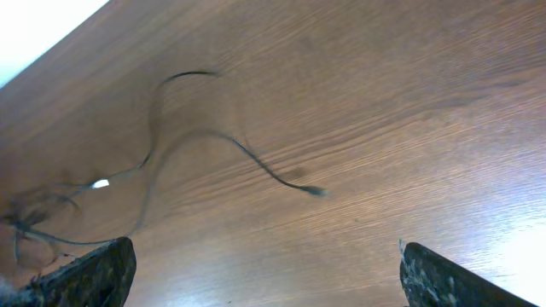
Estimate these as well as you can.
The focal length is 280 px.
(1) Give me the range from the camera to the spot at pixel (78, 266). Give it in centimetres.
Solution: That's 7 centimetres.
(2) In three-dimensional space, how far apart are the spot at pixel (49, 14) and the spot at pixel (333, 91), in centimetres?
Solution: The distance is about 54 centimetres.
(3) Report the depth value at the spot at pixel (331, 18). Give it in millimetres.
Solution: That's 376 millimetres.
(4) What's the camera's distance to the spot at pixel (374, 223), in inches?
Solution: Estimated at 14 inches.
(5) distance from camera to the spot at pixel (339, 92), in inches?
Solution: Somewhere near 15 inches.
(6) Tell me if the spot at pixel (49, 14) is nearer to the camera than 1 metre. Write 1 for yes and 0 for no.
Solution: 1
